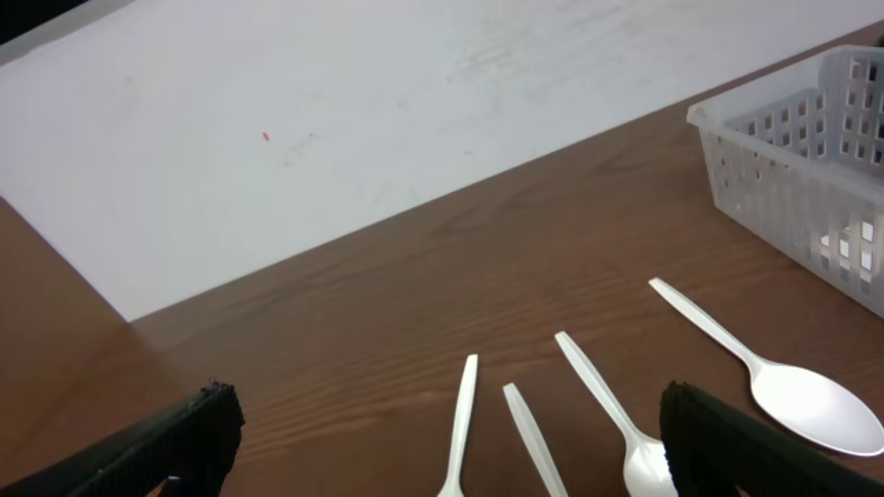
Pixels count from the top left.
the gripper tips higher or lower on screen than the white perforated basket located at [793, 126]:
lower
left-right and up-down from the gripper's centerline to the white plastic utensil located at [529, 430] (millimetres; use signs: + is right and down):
[52, 148]
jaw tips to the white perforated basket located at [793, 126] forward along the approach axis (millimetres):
289
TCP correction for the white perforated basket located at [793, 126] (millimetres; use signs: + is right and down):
[276, -5]
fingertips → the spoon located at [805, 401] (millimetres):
224
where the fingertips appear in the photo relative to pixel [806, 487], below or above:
above
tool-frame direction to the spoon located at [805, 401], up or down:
down
